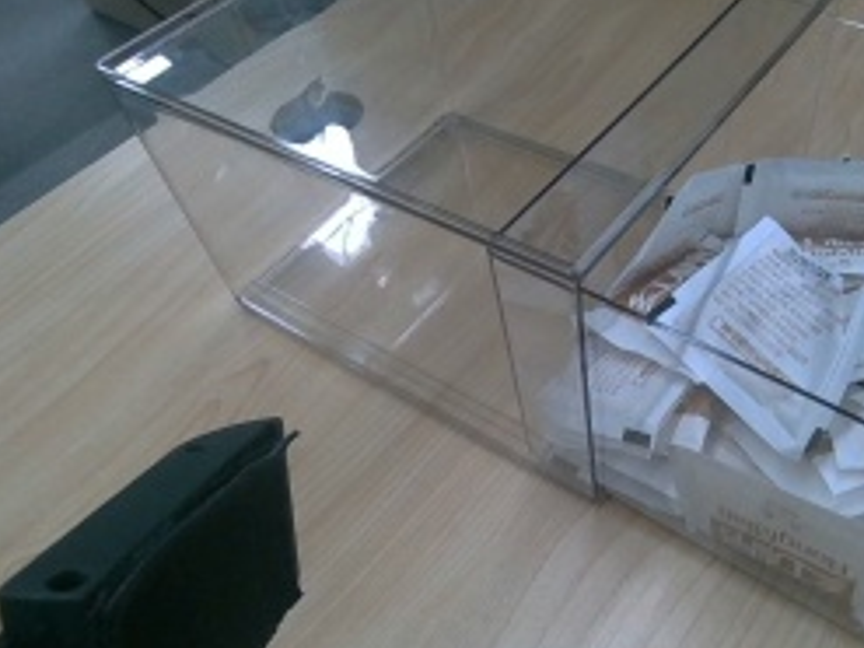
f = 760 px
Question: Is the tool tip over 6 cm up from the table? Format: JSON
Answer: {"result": true}

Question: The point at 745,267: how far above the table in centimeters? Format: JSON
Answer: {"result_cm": 6.8}

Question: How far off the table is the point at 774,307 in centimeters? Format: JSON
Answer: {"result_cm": 6.8}

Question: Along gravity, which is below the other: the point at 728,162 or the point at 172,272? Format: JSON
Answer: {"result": "point at 172,272"}

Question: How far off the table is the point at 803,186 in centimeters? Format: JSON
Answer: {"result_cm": 6.7}

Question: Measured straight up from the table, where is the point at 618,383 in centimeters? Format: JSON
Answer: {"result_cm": 4.7}

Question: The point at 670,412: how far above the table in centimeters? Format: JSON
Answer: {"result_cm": 5.2}

